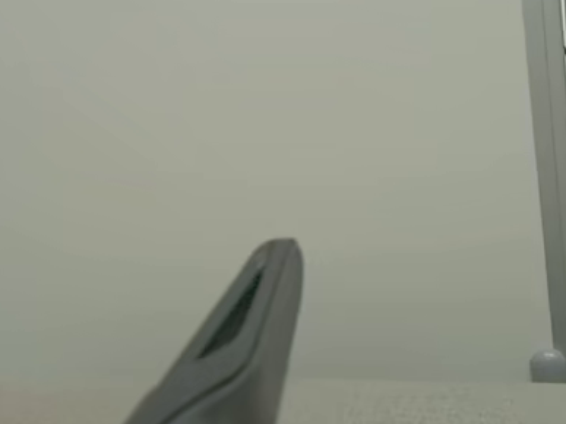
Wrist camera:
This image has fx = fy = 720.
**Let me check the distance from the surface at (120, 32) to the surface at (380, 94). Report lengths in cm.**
28 cm

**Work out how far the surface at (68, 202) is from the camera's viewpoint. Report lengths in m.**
0.89 m

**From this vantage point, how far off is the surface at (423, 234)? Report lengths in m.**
0.72 m

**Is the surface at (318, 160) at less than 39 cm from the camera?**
nope

